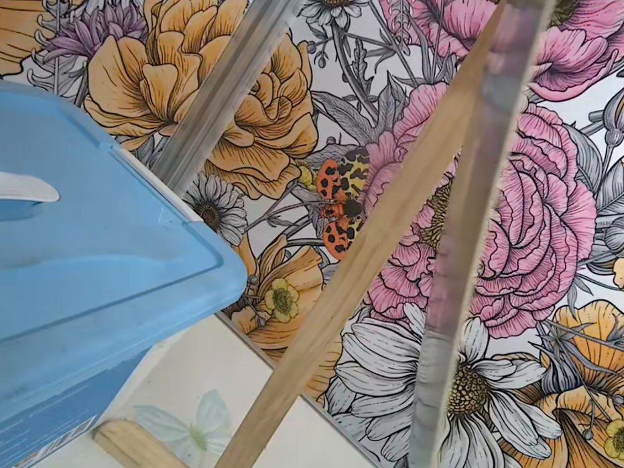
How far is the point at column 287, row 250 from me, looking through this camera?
0.73 meters
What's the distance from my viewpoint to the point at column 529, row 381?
0.59 meters
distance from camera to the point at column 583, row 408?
0.57 meters
